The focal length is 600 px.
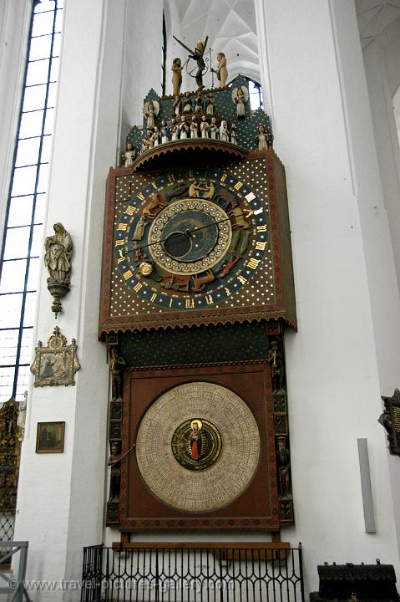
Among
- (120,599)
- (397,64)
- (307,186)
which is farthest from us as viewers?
(397,64)

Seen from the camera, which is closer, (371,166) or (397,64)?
(371,166)

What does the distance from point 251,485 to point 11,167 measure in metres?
8.12

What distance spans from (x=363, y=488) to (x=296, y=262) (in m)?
3.19

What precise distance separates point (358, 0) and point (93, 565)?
1278cm

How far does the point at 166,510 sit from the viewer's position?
7781mm

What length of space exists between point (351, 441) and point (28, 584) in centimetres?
435

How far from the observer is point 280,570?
7.00 metres

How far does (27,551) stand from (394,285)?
6.30 meters

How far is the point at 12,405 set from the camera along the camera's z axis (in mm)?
9883

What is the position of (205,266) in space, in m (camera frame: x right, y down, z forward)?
(0.08, -0.49, 8.44)

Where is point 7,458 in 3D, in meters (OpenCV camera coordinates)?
(-3.06, 2.51, 9.52)

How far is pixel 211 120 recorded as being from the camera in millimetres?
9109

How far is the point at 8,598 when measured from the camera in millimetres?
7027

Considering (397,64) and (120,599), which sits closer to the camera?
(120,599)

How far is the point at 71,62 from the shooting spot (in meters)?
10.1

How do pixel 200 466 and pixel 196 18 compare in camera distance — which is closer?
pixel 200 466

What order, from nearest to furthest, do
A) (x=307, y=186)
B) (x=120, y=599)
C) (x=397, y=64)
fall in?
1. (x=120, y=599)
2. (x=307, y=186)
3. (x=397, y=64)

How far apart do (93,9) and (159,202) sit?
4073 mm

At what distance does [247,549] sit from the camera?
24.1 feet

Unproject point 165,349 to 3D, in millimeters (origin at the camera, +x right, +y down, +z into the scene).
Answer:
(-480, 685, 8375)

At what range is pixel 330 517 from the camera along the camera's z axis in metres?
7.38

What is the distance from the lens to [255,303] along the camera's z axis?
26.2 feet
